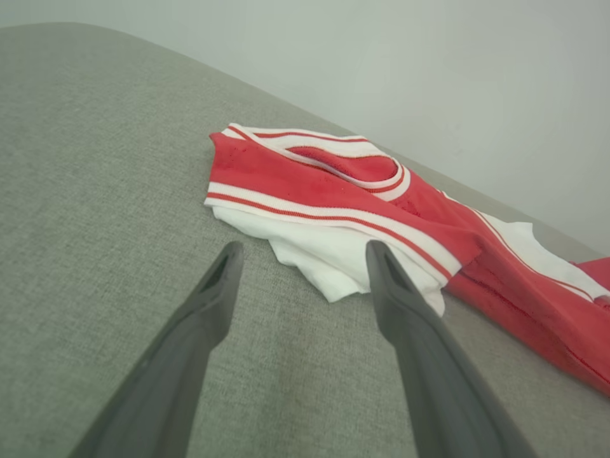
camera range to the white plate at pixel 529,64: Not in frame
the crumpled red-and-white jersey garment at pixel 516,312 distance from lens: 0.199 metres
